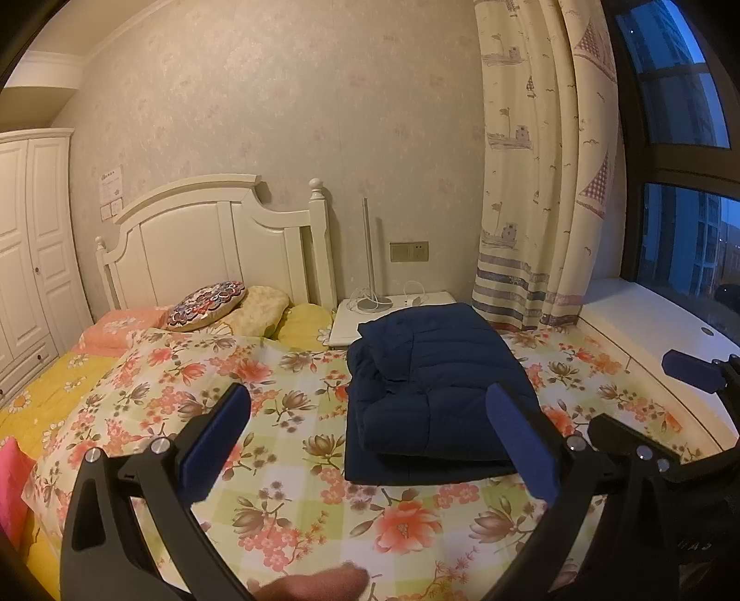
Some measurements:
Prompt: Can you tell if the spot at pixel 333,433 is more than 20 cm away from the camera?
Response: Yes.

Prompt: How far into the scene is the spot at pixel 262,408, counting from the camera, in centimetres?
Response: Roughly 45.8 cm from the viewpoint.

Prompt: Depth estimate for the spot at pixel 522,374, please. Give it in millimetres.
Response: 353 mm.

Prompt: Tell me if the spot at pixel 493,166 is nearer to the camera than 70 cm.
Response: No.

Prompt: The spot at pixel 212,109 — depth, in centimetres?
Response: Approximately 98.5 cm.

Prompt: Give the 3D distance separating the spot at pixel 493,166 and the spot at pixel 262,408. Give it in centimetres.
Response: Estimated: 104.9 cm.

